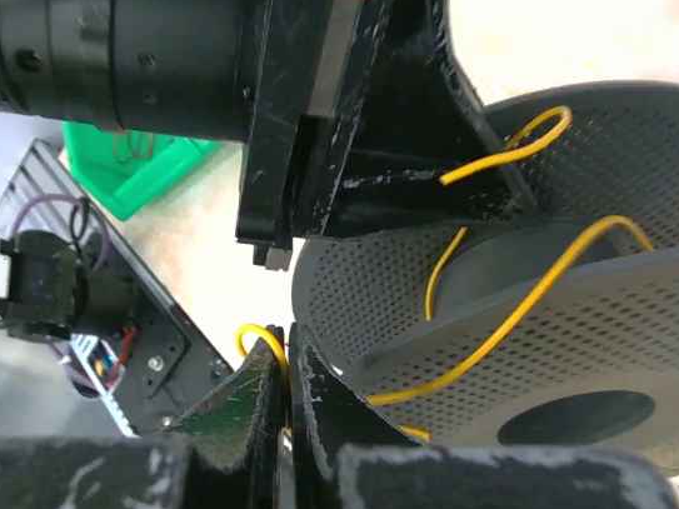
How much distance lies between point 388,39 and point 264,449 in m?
0.096

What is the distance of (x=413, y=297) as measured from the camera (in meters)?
0.223

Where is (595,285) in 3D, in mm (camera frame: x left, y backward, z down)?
(-62, -135, 8)

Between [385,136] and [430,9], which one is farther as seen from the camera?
[385,136]

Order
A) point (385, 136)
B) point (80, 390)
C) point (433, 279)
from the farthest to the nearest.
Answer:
1. point (80, 390)
2. point (433, 279)
3. point (385, 136)

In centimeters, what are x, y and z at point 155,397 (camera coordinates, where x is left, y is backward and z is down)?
(17.2, -49.3, 13.3)

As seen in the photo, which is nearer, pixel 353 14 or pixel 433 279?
pixel 353 14

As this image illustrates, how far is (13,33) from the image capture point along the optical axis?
11.2 centimetres

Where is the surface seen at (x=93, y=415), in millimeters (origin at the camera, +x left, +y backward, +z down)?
(251, -532, 164)

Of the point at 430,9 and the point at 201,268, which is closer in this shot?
the point at 430,9

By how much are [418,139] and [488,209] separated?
43 millimetres

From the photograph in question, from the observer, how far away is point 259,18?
11.8 cm

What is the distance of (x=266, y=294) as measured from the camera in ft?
1.511

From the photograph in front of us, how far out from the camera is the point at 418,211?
0.568 feet

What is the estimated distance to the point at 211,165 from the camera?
0.523m

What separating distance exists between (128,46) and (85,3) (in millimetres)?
12

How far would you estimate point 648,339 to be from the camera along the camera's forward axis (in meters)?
0.151

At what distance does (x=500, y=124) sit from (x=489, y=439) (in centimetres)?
10.8

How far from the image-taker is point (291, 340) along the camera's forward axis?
0.413 feet

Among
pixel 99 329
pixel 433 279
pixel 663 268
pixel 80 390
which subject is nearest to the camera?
pixel 663 268

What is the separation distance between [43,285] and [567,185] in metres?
0.392

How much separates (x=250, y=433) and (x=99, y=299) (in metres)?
0.461

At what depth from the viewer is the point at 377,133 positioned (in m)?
0.151
